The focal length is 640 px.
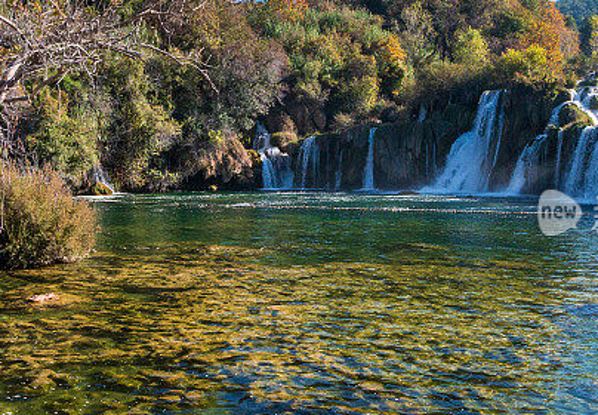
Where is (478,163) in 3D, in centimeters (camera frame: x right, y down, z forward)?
(1229, -299, 4418)

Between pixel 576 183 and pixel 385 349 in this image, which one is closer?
pixel 385 349

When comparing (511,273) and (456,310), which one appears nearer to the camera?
(456,310)

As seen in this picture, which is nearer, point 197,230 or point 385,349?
point 385,349

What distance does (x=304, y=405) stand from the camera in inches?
239

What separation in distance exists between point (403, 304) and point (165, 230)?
39.5 feet

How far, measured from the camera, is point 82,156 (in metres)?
34.8

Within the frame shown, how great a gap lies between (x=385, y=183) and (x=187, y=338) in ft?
139

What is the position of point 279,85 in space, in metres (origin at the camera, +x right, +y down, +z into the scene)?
(-1.76, -10.44, 54.44)

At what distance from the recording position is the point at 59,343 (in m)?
7.89

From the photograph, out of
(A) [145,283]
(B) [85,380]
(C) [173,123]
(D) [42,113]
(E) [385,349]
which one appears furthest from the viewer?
(C) [173,123]

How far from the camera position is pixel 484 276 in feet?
42.5

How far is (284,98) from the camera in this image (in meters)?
58.6

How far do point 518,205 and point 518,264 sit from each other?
60.3 ft

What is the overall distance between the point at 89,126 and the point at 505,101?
87.8ft

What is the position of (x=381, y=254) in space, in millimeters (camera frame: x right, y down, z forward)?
(2043, 1169, 16016)

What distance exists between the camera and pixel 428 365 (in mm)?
7313

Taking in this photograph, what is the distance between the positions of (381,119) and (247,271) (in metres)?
47.2

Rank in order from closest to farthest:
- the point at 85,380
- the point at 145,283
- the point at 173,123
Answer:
the point at 85,380, the point at 145,283, the point at 173,123

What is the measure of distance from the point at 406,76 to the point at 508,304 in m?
56.6

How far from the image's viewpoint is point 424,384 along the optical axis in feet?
21.9

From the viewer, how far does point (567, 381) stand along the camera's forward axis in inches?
272

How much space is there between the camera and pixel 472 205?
32.2 m
